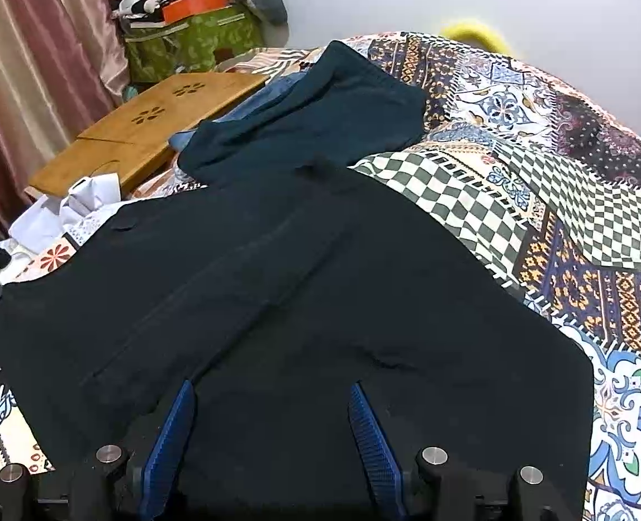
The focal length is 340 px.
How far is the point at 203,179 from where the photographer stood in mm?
397

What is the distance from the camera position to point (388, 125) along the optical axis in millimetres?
446

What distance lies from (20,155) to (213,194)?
149.0cm

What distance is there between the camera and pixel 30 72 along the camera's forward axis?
0.937 meters

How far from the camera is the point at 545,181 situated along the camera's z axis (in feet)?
1.090

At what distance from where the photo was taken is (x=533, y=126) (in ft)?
1.586

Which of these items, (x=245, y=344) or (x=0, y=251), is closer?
(x=245, y=344)

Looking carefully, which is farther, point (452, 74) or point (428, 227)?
point (452, 74)

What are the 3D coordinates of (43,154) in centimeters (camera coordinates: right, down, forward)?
(-119.3, -53.2, 112.6)

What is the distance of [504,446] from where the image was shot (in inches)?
4.63

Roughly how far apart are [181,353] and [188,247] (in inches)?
3.08

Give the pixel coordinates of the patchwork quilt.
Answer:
(604,247)

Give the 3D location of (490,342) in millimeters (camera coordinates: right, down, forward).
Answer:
(86, 37, 153)

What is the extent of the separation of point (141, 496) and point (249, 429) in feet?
0.217

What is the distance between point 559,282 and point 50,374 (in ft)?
1.250

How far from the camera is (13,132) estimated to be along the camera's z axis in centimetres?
96.2

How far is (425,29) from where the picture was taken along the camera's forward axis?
1176 mm

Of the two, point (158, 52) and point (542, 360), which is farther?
point (158, 52)
